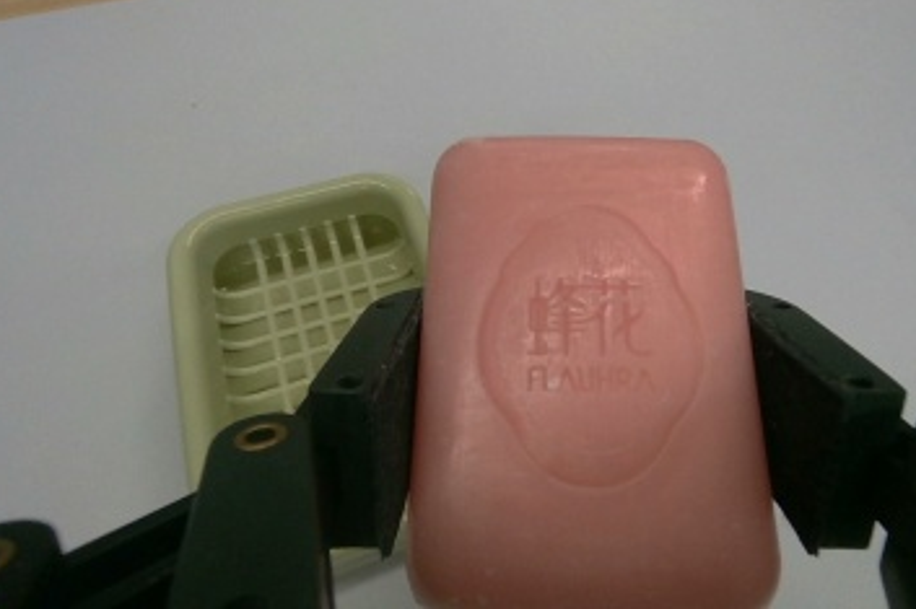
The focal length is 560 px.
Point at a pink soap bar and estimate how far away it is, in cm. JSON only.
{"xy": [590, 498], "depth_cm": 7.1}
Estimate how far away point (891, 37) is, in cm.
31.4
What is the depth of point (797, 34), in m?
0.309
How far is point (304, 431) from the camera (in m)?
0.066
